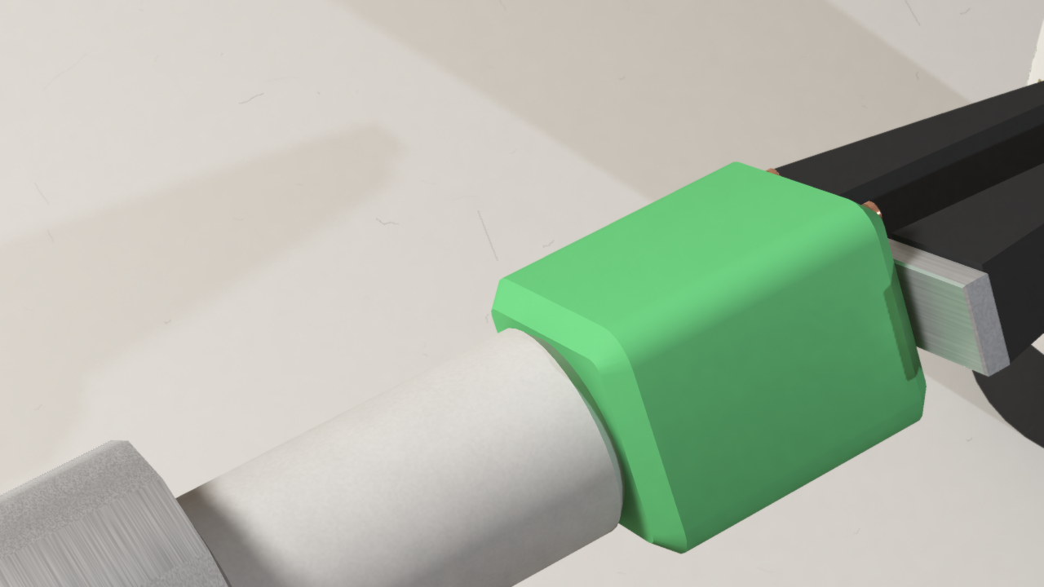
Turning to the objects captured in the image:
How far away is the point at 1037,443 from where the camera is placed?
696mm

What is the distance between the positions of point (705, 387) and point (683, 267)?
0.077 ft

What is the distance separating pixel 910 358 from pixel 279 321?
1.007 ft

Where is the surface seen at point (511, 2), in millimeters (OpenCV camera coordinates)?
(-3, -97, 799)

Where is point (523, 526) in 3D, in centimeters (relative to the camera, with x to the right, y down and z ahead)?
(0.0, 4.1, 42.7)

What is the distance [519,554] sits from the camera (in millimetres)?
430

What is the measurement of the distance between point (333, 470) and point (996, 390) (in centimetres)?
32.7

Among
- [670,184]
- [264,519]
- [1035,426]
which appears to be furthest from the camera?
[670,184]

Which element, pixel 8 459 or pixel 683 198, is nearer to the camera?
pixel 683 198

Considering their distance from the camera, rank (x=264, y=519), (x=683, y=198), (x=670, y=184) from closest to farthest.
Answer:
(x=264, y=519)
(x=683, y=198)
(x=670, y=184)

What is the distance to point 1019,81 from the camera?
2.557ft

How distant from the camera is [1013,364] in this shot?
683 millimetres

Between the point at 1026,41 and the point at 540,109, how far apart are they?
0.534 ft

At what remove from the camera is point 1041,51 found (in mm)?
613

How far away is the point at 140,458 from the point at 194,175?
35.4cm

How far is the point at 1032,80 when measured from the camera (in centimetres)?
62.4

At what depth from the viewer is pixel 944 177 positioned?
496mm

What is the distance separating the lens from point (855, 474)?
69.1cm

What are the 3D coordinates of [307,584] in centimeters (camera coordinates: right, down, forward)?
(-3.7, 5.0, 41.1)

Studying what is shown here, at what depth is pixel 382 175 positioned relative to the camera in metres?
0.755

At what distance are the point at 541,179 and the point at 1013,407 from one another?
0.164m

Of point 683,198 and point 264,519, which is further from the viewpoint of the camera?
point 683,198
